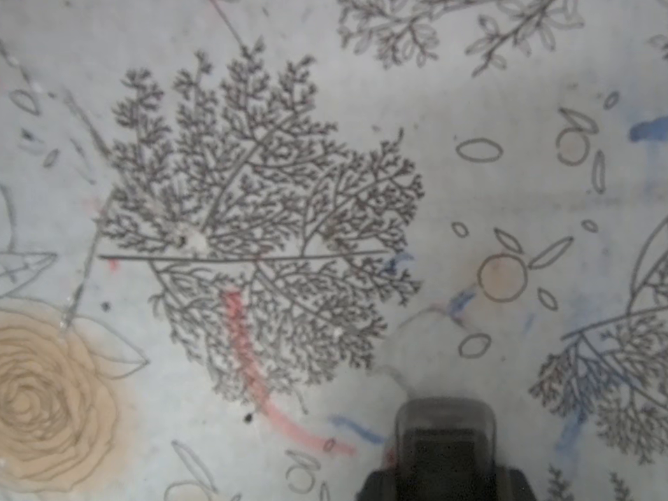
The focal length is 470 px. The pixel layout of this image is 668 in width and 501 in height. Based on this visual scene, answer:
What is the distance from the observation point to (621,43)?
7.0 cm

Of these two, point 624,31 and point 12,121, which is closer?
point 624,31

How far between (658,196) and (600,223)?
1.1 cm

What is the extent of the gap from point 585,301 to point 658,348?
17mm

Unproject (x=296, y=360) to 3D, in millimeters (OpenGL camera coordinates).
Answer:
(-6, -20, -98)

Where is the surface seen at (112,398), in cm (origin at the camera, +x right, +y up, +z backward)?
(-4.2, -2.7, -10.9)

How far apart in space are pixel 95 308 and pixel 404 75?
7.3 cm

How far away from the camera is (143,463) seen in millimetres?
111

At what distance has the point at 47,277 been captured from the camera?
0.105 m

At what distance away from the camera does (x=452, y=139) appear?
8.0 centimetres

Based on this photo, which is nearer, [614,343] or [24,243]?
[614,343]

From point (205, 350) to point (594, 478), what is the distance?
0.082 metres

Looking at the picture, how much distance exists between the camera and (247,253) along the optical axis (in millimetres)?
95

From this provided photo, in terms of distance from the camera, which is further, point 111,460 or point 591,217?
point 111,460

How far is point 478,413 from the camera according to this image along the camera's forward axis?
87mm

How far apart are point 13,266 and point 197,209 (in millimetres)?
38

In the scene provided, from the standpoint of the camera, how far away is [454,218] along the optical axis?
0.274ft

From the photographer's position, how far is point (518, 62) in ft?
0.245

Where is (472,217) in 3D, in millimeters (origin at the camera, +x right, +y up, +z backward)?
(26, 6, -83)

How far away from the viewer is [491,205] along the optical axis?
81 mm

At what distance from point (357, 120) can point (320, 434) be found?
0.059 meters
